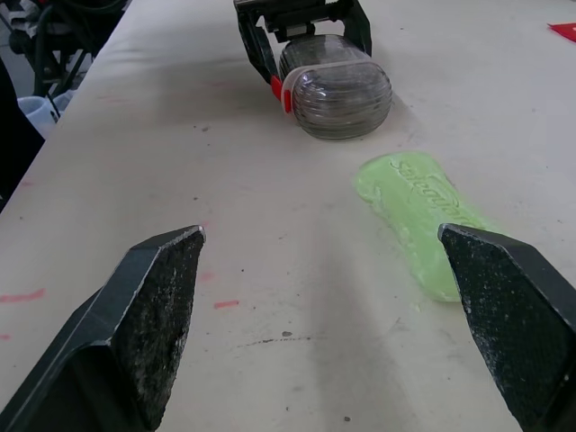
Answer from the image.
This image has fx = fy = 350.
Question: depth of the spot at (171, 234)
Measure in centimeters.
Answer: The camera is 9 cm from the spot at (171, 234).

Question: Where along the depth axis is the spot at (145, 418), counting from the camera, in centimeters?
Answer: 6 cm or so.

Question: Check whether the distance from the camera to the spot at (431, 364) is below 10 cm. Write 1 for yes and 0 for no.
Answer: 0

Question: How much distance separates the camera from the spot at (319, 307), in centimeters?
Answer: Somewhere near 16 cm.

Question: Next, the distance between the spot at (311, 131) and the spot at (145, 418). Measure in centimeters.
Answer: Straight line: 21 cm.

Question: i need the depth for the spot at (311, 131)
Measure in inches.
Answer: Estimated at 10 in.

